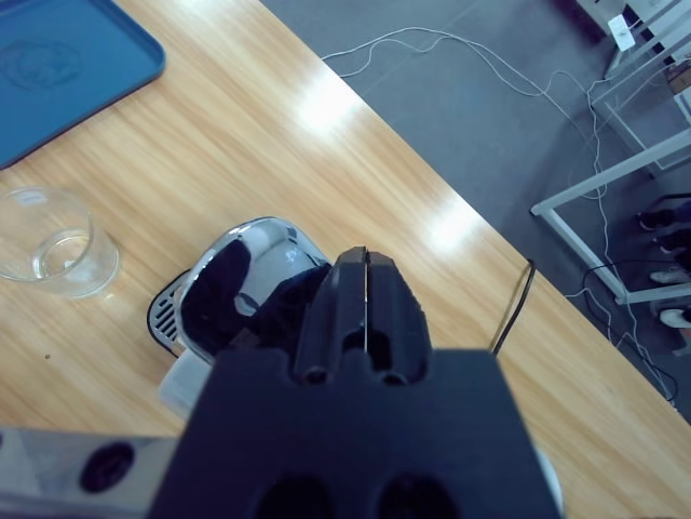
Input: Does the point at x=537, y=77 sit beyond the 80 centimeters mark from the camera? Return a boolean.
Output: true
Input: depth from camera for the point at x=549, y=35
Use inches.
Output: 90.8 inches
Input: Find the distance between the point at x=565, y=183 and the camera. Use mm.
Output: 1871 millimeters
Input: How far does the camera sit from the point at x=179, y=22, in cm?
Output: 38.7 centimeters
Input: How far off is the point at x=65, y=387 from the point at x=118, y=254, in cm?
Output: 12.1 centimeters
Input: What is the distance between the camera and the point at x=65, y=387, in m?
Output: 0.263 meters
